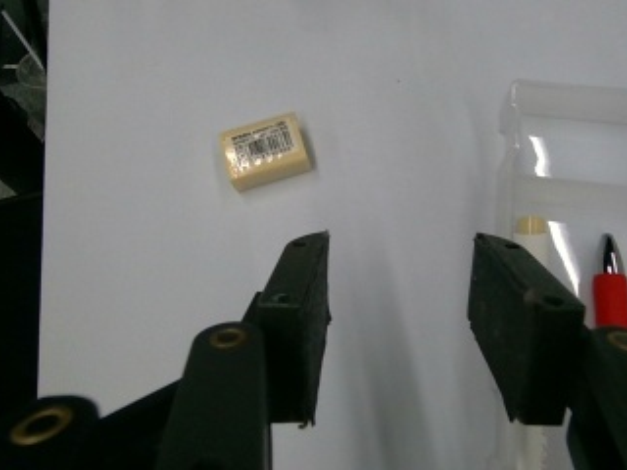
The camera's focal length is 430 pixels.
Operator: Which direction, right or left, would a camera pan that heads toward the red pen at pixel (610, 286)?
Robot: right
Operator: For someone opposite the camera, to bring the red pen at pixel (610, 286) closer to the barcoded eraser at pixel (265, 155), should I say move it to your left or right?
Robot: right
